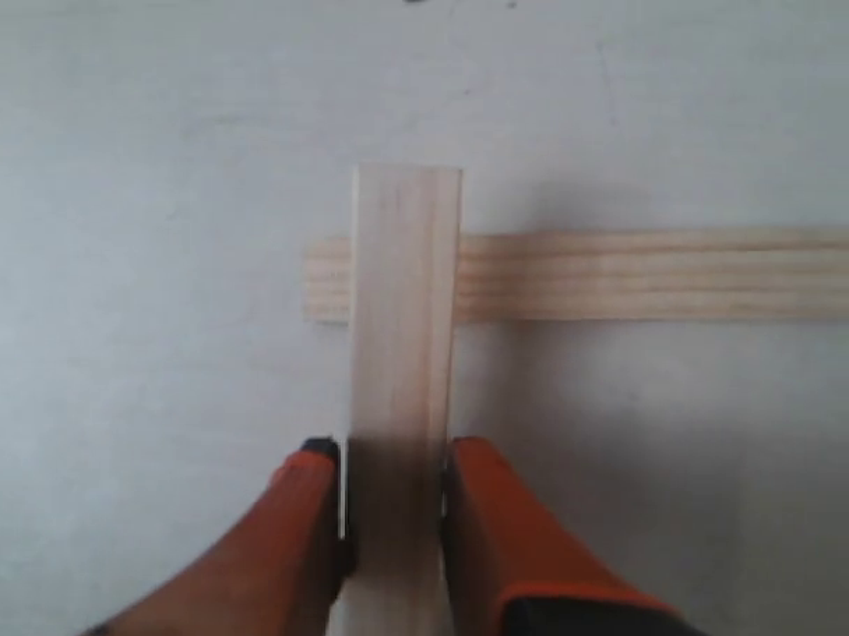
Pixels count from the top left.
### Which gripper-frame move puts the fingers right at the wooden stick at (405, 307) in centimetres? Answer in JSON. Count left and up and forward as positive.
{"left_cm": -0.1, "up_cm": 3.4, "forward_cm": -0.1}

